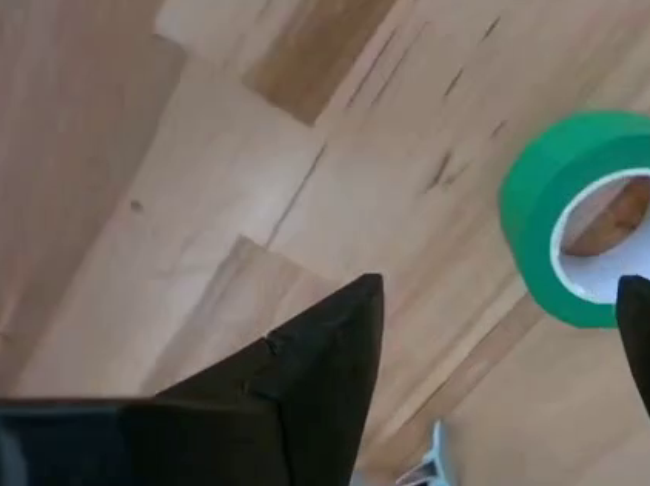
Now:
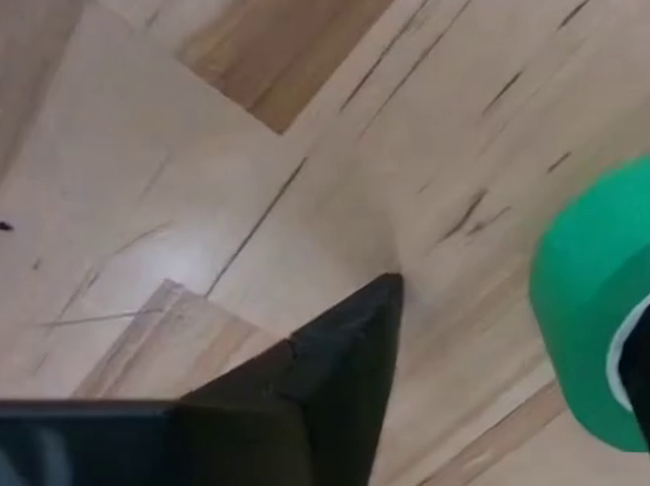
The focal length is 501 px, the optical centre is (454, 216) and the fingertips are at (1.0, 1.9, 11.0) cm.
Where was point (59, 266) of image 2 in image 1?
[171, 232]
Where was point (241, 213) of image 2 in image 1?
[287, 184]
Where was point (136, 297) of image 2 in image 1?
[221, 250]
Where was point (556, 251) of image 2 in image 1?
[509, 193]
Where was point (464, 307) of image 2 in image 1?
[447, 241]
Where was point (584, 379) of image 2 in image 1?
[538, 271]
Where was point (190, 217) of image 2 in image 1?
[254, 191]
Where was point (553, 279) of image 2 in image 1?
[509, 211]
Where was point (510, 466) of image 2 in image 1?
[505, 369]
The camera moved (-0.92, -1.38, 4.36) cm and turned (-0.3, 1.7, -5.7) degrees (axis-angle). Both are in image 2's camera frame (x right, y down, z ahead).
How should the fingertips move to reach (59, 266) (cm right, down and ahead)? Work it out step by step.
Match in image 1: (171, 232)
Lens distortion: small
Corrected for the turn = (171, 232) rotated by (0.3, -1.7, 5.7) degrees = (151, 200)
Shift in x = 151 - 59 = 92 px
Pixels from centre = 151 - 454 = -303 px
Depth = (focal length · move right - pixels from centre · move ahead) / shift = (501 · (-0.92) - (-303) · 4.36) / 92 = (-460.92 - (-1321.08)) / 92 = 860.16 / 92 = 9.3 cm
Right of the camera = (x - centre x) · depth / focal length = (59 - 454) · 9.3 / 501 = -7.3 cm
Down from the camera = (y - centre y) · depth / focal length = (266 - 216) · 9.3 / 501 = 0.9 cm
From the fingertips = (right, down, depth) - fingertips = (-7.3, 0.9, 9.3) - (1.0, 1.9, 11.0) = (-8.3, -1.0, -1.7) cm
Between the fingers? no
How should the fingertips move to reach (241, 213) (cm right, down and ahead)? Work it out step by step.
Match in image 1: (287, 184)
Lens distortion: small
Corrected for the turn = (287, 184) rotated by (0.3, -1.7, 5.7) degrees = (274, 164)
Shift in y = 164 - 213 = -49 px
Pixels from centre = 164 - 216 = -52 px
Depth = (focal length · move down - pixels from centre · move ahead) / shift = (501 · (-1.38) - (-52) · 4.36) / (-49) = (-691.38 - (-226.72)) / (-49) = -464.66 / (-49) = 9.5 cm
Right of the camera = (x - centre x) · depth / focal length = (241 - 454) · 9.5 / 501 = -4.0 cm
Down from the camera = (y - centre y) · depth / focal length = (213 - 216) · 9.5 / 501 = -0.1 cm
From the fingertips = (right, down, depth) - fingertips = (-4.0, -0.1, 9.5) - (1.0, 1.9, 11.0) = (-5.0, -2.0, -1.5) cm
Between the fingers? no
